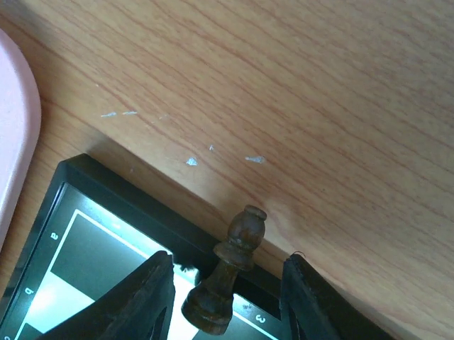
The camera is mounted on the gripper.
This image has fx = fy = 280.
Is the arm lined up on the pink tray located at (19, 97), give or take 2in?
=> no
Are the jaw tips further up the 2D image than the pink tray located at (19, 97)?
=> no
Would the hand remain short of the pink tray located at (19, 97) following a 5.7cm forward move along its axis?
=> no
